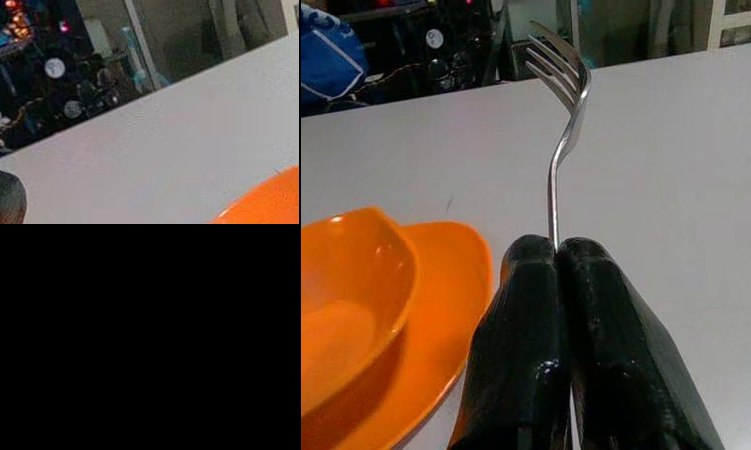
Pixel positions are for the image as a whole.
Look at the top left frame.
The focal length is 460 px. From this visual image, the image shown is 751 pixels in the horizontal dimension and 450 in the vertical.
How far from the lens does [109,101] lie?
1.01 meters

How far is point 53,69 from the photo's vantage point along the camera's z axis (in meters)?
1.11

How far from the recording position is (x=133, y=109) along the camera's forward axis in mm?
812

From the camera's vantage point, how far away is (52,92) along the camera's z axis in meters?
1.13

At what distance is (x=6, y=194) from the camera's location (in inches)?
3.54

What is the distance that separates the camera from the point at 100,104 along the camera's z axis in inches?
39.14

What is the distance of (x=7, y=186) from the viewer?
0.09 metres
